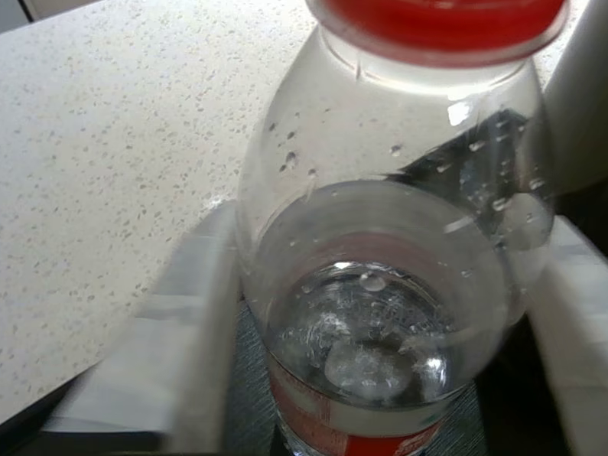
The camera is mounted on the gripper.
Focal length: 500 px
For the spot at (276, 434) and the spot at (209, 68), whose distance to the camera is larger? spot at (209, 68)
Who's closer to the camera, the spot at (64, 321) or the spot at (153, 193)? spot at (64, 321)
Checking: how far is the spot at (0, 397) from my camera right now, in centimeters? 24.9
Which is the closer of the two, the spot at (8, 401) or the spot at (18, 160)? spot at (8, 401)
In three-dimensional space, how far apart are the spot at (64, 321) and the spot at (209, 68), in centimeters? 22.5
